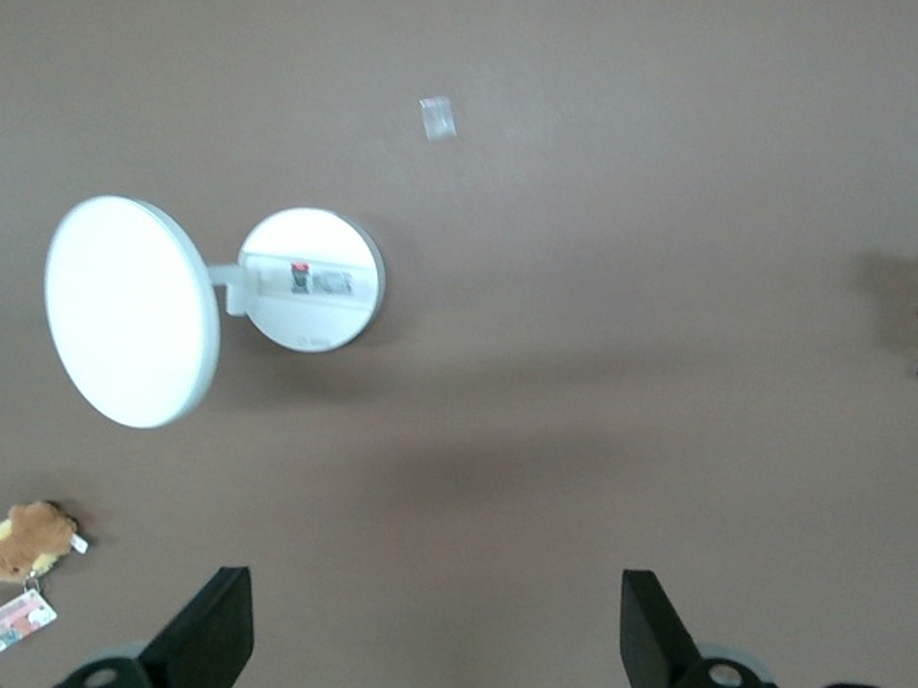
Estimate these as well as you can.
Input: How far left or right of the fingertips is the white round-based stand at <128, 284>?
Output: 16.2cm to the left.
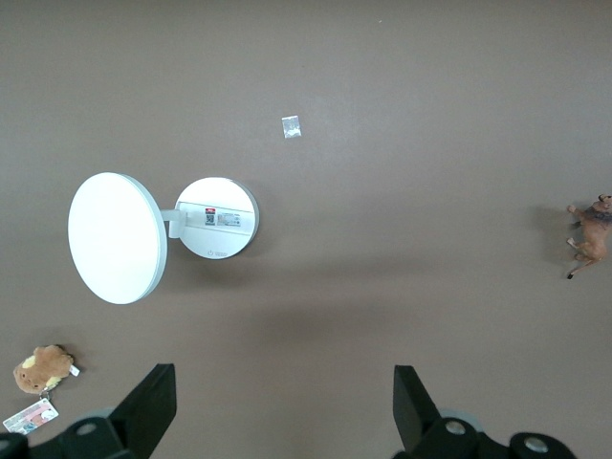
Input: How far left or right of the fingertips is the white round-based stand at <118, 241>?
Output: 15.6cm to the left.
